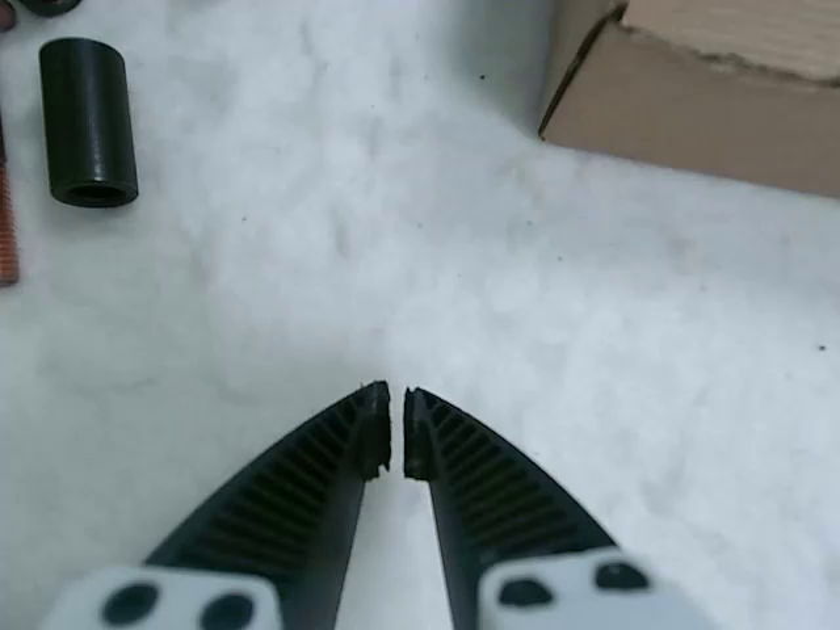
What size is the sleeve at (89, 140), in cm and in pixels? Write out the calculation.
Real span ≈ 3.9 cm
Opposite edges: (80, 39), (95, 207)
Span in the image = √((95 − 80)² + (207 − 39)²) = 169 px
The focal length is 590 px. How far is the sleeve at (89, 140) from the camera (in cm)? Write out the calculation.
Distance from the camera = focal length × real span ÷ span in the image = 590 × 3.9 ÷ 169 = 13.6 cm
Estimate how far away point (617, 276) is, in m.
0.157
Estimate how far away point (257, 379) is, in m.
0.148
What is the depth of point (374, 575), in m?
0.146
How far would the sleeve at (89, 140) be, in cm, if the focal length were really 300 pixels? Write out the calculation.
Distance from the camera = focal length × real span ÷ span in the image = 300 × 3.9 ÷ 169 = 6.9 cm
